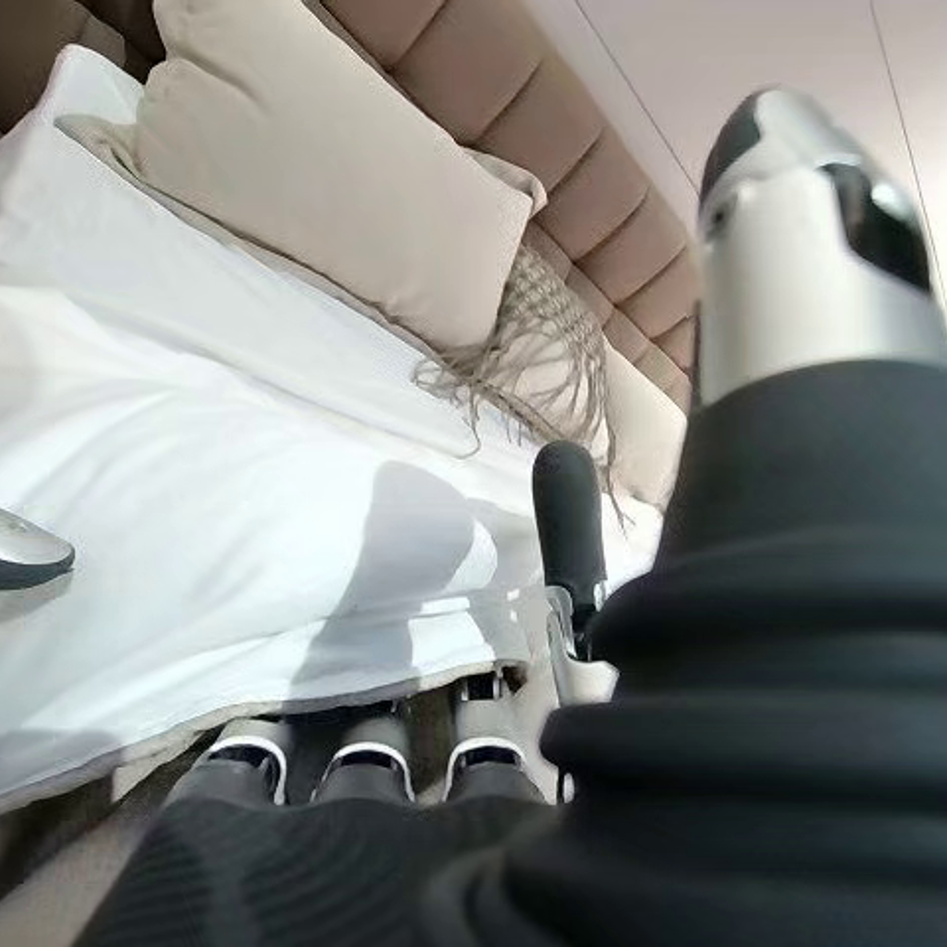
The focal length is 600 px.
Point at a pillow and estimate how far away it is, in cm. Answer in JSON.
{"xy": [269, 129], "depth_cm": 70.2}
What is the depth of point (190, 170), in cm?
66.6
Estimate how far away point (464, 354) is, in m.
0.97
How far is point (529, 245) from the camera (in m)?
1.13
